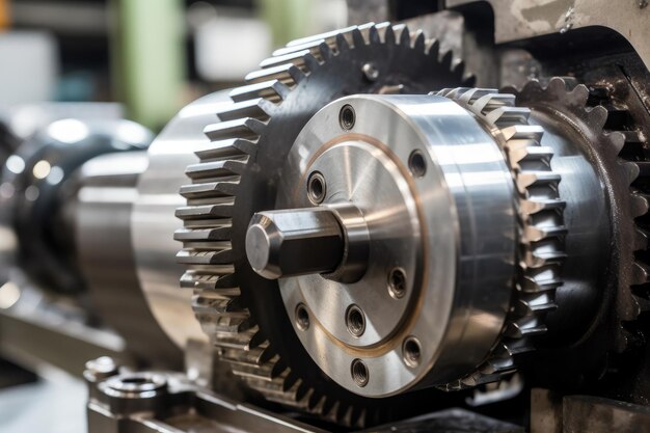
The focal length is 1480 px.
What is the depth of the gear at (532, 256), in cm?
66.5
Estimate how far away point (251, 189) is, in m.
0.748
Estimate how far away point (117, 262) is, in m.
0.974
